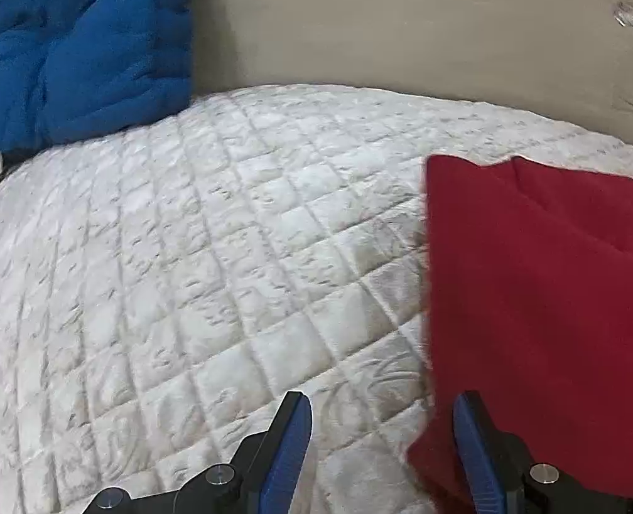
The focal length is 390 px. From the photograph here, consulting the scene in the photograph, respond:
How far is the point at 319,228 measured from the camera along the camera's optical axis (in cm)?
22.4

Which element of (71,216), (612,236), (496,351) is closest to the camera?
(496,351)

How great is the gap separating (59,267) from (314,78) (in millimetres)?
327

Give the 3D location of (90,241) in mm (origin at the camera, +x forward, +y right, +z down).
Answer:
(251, -168, -16)

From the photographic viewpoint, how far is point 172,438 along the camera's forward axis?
5.81 inches

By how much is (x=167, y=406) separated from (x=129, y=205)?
0.566ft

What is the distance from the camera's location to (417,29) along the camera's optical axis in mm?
327

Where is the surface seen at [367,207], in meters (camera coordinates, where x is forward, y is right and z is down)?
(0.232, 0.031, -0.030)

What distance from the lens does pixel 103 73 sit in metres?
0.34

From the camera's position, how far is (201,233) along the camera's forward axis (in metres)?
0.23

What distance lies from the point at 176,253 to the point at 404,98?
261 mm

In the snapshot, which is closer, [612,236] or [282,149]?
[612,236]

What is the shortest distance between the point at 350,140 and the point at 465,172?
12.5 centimetres

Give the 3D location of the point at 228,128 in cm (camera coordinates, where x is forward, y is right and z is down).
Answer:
(32.9, -8.2, -11.5)

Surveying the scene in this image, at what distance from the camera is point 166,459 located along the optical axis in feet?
0.46

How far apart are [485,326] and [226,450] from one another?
4.67 inches

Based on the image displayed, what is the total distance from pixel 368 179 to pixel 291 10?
0.26 metres

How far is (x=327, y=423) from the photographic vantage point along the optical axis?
0.15m

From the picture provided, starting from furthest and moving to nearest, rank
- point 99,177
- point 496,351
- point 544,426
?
point 99,177
point 496,351
point 544,426

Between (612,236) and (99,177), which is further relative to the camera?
(99,177)

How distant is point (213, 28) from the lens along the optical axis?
1.339 feet

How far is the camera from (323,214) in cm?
23.2
